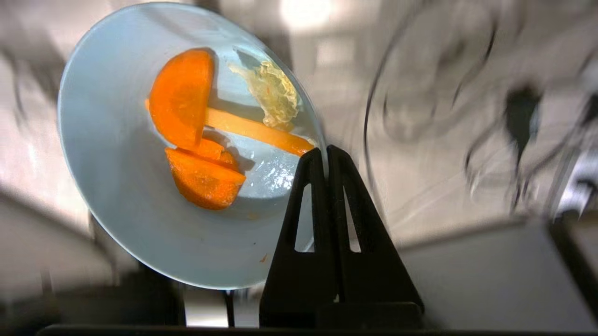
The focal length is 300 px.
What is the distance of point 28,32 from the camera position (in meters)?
0.555

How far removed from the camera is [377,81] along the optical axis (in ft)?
1.839

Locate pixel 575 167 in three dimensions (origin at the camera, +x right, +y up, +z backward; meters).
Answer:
(0.600, 0.004, -0.649)

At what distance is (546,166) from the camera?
0.675 meters

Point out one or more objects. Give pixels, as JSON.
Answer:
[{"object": "dish", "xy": [121, 186]}]

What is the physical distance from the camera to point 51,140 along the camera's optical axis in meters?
0.742

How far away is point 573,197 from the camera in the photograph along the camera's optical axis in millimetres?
701

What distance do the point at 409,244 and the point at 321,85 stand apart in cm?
58.4

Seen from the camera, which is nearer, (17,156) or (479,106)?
(479,106)

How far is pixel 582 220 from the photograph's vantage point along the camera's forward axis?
0.772 meters

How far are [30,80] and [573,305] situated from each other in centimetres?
124.0

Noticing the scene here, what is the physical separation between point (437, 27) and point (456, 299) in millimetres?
660

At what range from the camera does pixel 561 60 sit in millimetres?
514

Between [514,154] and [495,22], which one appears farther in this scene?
[514,154]

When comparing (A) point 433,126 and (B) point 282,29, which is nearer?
(B) point 282,29

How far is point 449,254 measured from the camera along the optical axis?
854mm

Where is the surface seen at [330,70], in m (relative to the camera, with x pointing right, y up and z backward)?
(0.055, 0.180, -0.550)

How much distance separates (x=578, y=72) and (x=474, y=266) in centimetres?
51.4
